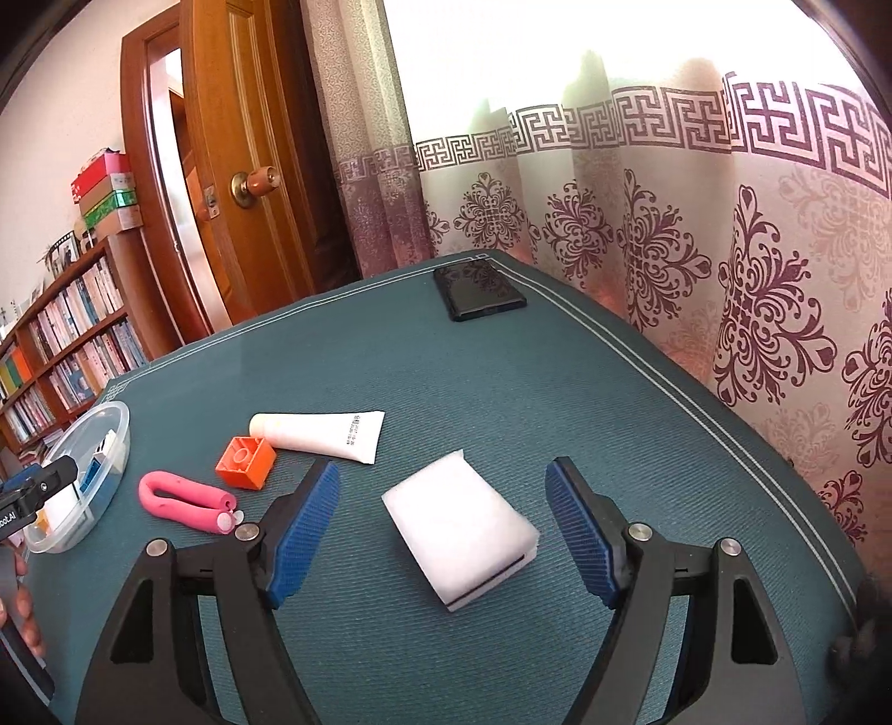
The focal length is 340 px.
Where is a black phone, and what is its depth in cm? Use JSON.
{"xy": [472, 288], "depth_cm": 38.0}
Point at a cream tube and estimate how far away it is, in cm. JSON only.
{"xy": [335, 434], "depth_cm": 20.8}
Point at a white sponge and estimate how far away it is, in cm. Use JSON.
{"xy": [466, 537], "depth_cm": 12.4}
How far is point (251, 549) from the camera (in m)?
0.06
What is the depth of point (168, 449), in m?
0.25
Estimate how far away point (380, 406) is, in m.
0.25
